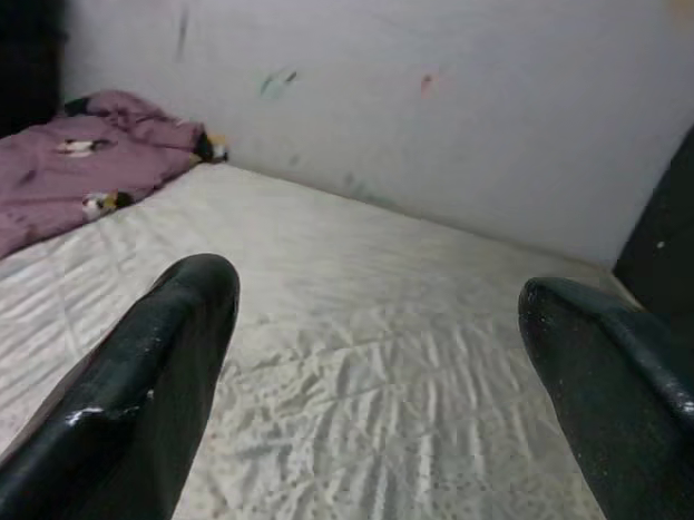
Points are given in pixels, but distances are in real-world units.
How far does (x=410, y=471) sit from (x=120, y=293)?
0.530m

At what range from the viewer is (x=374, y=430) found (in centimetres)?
60.3

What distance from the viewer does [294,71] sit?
131.8cm

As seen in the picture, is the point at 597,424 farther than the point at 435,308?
No

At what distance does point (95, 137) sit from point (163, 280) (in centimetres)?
136.5

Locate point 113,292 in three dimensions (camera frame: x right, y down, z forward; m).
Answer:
(-0.383, 0.053, 0.744)

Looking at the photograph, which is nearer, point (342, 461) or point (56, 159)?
point (342, 461)

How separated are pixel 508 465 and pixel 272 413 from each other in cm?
32.4

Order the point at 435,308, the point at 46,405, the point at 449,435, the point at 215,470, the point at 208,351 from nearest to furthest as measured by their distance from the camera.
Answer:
the point at 46,405, the point at 208,351, the point at 215,470, the point at 449,435, the point at 435,308

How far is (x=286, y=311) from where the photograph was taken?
0.801 m

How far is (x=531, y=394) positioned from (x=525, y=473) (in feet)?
0.590

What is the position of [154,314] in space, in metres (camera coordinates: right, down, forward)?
(-0.030, 0.009, 0.072)

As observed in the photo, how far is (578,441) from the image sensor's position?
0.080 m

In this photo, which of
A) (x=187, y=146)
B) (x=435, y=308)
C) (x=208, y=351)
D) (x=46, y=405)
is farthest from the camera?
(x=187, y=146)

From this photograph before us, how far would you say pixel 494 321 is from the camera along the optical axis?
0.935 metres

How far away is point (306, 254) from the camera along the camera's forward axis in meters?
1.008

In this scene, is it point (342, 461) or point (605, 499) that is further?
point (342, 461)

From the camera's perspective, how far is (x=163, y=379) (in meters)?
0.064

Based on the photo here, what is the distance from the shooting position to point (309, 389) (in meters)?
0.645

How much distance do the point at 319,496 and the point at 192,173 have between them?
1040 millimetres

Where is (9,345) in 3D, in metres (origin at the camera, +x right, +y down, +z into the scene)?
(-0.444, 0.113, 0.598)

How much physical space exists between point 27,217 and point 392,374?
0.723 meters

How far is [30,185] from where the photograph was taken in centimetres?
95.7
